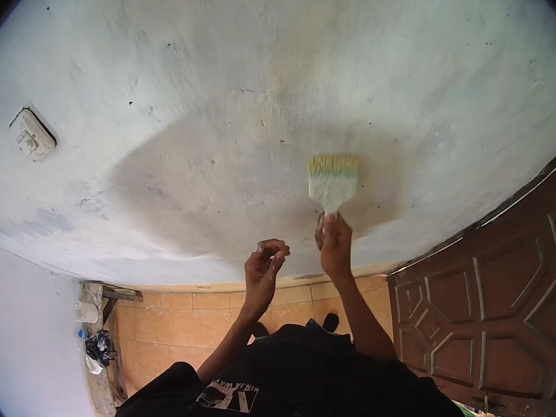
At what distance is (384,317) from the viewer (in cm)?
134.7

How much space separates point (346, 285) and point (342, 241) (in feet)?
0.294

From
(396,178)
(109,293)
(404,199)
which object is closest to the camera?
(396,178)

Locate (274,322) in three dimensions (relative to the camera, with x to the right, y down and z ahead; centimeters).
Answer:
(-2.7, 79.6, 141.1)

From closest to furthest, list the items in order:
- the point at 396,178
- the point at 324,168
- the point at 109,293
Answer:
the point at 324,168 → the point at 396,178 → the point at 109,293

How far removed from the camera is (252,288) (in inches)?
14.87

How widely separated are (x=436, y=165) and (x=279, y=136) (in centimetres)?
27.8

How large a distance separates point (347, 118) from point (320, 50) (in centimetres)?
9.2

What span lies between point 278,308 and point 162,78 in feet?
4.982

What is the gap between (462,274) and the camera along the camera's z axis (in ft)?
2.146

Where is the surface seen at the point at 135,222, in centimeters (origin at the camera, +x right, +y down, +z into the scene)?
(-30.2, 2.6, 40.2)

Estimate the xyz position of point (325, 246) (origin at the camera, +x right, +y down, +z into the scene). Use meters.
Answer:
(0.079, 0.063, 0.361)

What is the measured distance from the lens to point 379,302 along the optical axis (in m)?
1.367

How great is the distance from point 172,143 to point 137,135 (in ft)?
0.146

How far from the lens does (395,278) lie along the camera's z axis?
1308 mm

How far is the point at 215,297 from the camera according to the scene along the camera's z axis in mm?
1506

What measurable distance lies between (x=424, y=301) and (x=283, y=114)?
48.90 inches

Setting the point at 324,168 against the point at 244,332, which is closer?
the point at 324,168

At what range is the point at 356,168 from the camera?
294 mm

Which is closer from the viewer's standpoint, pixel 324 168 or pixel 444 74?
pixel 444 74

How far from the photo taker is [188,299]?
1.494 m

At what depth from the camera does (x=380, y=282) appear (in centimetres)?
141.5

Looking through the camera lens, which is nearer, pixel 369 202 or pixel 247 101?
pixel 247 101
